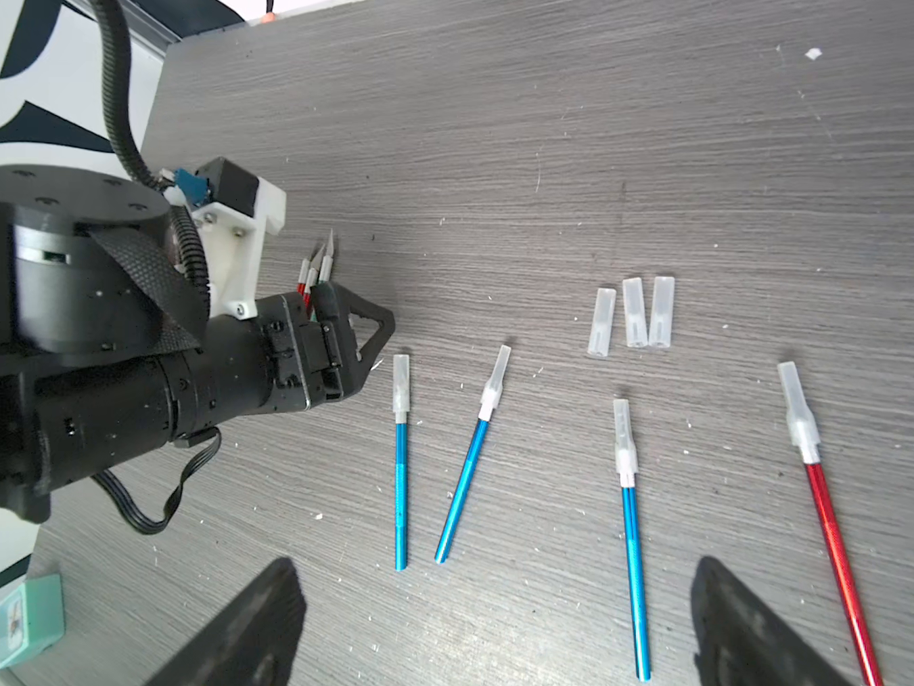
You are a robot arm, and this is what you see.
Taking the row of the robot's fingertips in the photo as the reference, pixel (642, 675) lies below it.
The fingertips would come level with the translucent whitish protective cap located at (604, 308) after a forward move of 21 cm.
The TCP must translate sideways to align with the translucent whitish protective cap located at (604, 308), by 6 cm right.
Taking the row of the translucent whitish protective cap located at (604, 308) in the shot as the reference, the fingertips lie below it.
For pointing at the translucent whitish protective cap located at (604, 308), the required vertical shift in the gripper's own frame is down.
